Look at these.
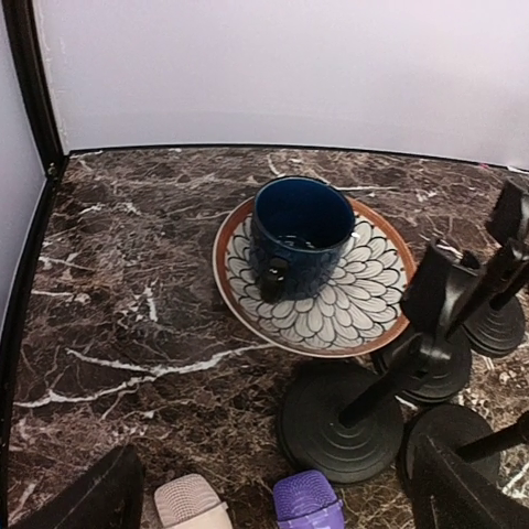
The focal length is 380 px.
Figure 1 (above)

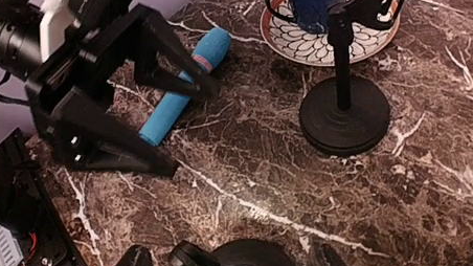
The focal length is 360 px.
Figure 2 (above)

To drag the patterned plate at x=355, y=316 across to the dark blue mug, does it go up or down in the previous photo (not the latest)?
up

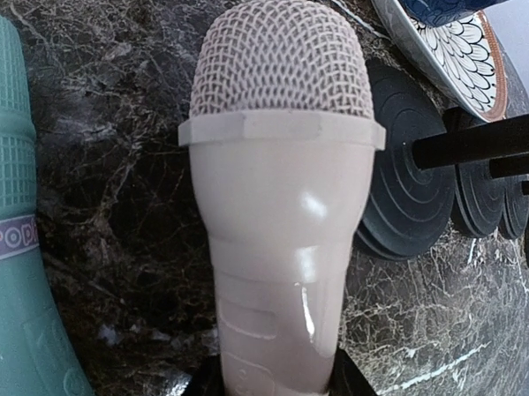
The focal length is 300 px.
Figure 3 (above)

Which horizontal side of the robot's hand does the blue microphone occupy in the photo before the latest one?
left

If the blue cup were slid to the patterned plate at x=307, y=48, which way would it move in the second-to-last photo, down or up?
down

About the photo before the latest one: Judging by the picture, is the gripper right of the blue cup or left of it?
left

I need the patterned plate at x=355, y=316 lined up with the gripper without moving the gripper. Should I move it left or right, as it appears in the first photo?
left

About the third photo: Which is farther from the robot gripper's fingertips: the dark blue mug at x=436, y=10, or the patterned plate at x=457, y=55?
the patterned plate

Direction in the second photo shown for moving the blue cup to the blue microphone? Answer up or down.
down

